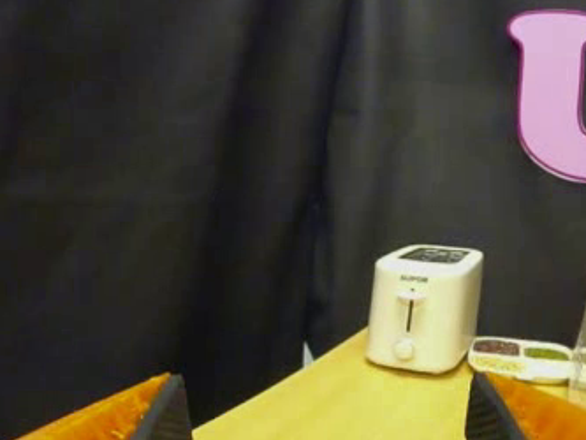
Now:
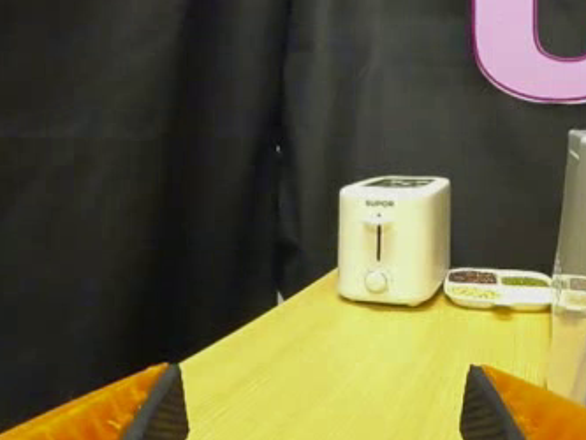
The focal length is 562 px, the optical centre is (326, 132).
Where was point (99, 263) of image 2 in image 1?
[135, 318]
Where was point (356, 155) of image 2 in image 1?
[394, 224]
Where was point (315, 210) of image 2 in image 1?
[350, 273]
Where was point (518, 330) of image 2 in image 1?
hidden
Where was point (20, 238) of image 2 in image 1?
[61, 294]
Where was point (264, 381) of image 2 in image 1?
[289, 439]
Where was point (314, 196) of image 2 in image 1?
[349, 259]
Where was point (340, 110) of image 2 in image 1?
[382, 177]
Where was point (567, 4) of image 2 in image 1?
out of view
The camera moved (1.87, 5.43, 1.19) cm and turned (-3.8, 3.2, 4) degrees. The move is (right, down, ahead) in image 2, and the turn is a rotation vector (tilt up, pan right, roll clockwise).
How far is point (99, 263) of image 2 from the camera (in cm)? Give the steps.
Same point in image 1: (135, 318)
Lens distortion: too large to triangulate
Depth ≈ 59.6 cm
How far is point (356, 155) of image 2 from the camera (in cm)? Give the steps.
Same point in image 1: (394, 224)
Lens distortion: too large to triangulate
Depth ≈ 93.7 cm
